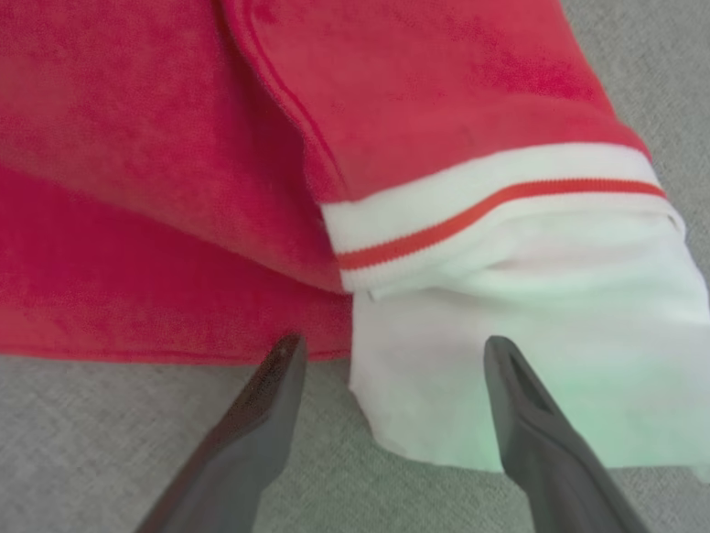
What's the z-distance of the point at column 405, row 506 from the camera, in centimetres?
14.7 centimetres
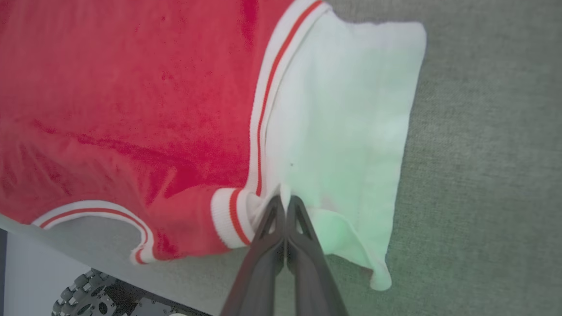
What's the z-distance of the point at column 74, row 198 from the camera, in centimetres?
17.8 centimetres
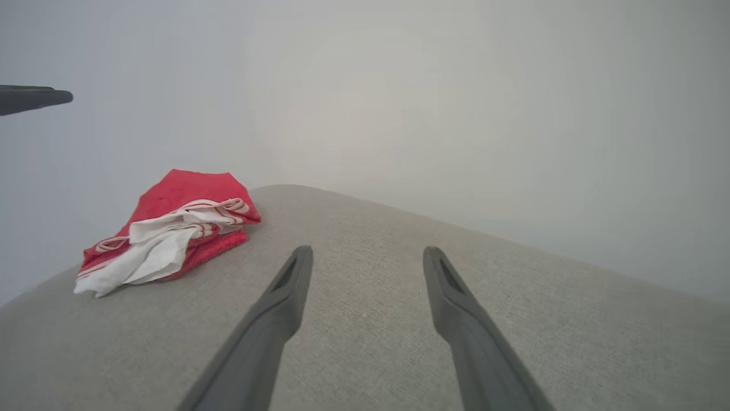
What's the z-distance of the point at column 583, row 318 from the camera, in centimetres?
21.1 centimetres
